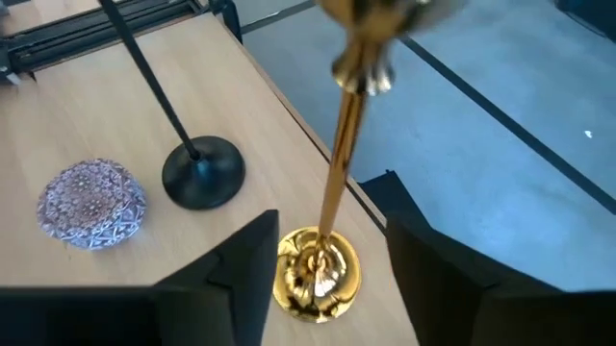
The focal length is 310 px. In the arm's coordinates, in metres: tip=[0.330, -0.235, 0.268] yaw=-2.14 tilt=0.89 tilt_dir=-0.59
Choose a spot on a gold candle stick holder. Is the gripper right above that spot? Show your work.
Gold candle stick holder: at (318, 280)
Spot straight below the gripper: (318, 290)
Gap right in the picture ≈ -0.001 m
Gap up in the picture ≈ 0.007 m
Picture right, in the arm's axes = (cos(yaw), sin(yaw)) = (cos(-2.14), sin(-2.14)) = (-0.539, -0.842)
Picture up, in the arm's axes = (-sin(yaw), cos(yaw)) = (0.842, -0.539)
Move = gap right * picture right + gap up * picture up = -0.001 * (-0.539, -0.842) + 0.007 * (0.842, -0.539) = (0.006, -0.003) m
Goal = tip + move = (0.330, -0.235) + (0.006, -0.003) = (0.336, -0.238) m
Distance to move = sqrt(0.006^2 + (-0.003)^2) = 0.007 m
Lined up (within 0.02 m)? 0.007 < 0.02, so yes
